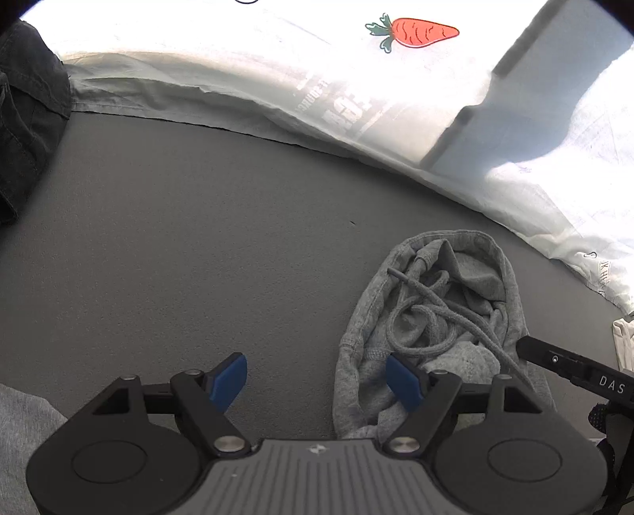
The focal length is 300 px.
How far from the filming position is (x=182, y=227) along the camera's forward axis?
0.191 metres

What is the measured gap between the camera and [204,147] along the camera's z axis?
22.6 centimetres

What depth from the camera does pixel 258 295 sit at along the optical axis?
0.189 m

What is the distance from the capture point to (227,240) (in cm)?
19.8

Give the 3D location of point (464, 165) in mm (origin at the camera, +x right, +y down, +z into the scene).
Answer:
(158, -132, 267)

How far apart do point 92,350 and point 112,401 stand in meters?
0.094

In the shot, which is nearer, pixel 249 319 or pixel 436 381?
pixel 436 381

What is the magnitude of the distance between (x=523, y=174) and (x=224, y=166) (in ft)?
1.054

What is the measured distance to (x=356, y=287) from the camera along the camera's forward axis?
0.214 m

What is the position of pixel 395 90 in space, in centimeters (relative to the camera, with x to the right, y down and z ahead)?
(7.2, -17.8, 21.4)

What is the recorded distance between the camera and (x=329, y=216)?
0.233m

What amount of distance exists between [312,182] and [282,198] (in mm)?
35

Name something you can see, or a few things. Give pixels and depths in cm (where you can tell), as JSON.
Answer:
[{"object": "grey hoodie", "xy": [431, 329], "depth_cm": 17.9}, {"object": "white carrot-print sheet", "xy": [419, 31]}]

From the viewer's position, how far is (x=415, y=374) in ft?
0.369

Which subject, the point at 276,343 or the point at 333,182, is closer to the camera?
the point at 276,343

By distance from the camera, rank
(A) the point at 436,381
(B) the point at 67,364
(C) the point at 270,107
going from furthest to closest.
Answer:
(C) the point at 270,107 > (B) the point at 67,364 > (A) the point at 436,381

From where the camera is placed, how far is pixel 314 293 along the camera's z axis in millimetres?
201

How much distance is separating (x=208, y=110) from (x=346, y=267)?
0.657 ft
